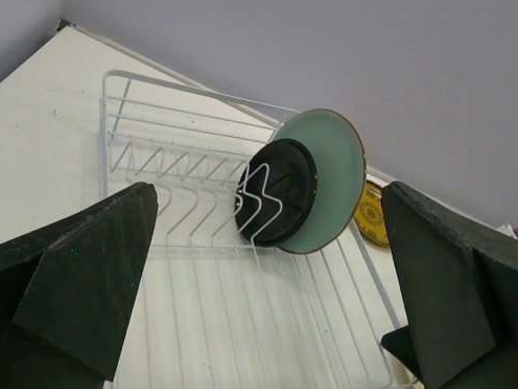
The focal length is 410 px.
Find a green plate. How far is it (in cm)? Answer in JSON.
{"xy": [325, 132], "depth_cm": 48.9}
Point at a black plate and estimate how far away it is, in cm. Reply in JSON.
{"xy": [293, 177], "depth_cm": 49.5}
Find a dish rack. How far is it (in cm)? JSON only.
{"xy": [232, 314], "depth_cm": 48.2}
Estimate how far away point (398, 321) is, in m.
0.61
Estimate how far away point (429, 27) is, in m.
0.69
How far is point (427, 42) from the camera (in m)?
0.71
